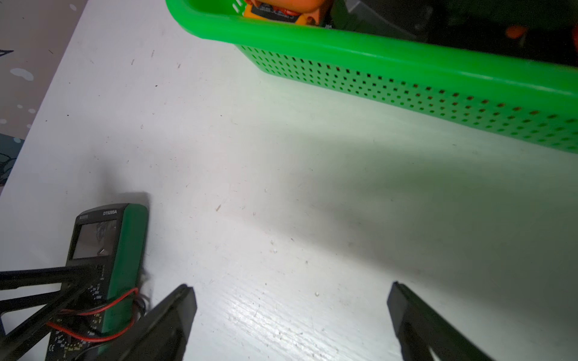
Which thirds line would the black multimeter near (x=109, y=233) have to cross the centre of the frame to reach: left or right?
right
If a printed copy of the photo were rotated by 180 degrees twice, where would the black multimeter near (x=109, y=233) be, left or right?
left
